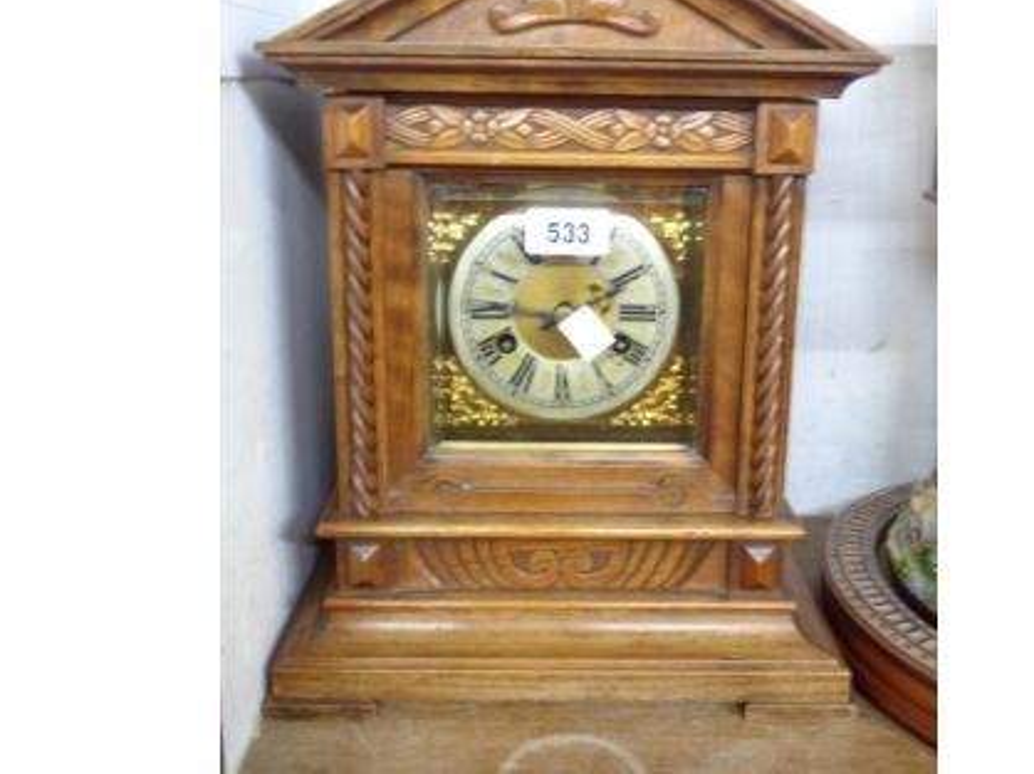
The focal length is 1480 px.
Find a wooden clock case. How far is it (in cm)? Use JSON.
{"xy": [567, 523], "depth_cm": 80.2}
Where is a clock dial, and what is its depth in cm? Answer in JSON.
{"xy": [540, 307], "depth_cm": 79.7}
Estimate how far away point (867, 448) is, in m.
1.030
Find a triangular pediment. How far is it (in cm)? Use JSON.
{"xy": [570, 1], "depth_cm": 75.0}
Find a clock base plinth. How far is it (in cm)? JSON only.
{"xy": [557, 651], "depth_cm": 79.5}
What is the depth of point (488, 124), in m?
0.765
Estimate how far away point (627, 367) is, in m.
0.806
